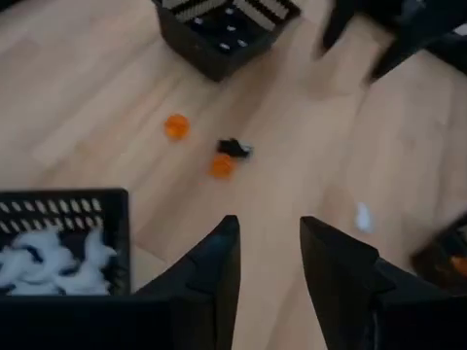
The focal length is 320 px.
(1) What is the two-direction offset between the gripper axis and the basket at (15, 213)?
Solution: 167 millimetres left; 39 millimetres down
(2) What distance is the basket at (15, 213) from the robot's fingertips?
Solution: 194 millimetres
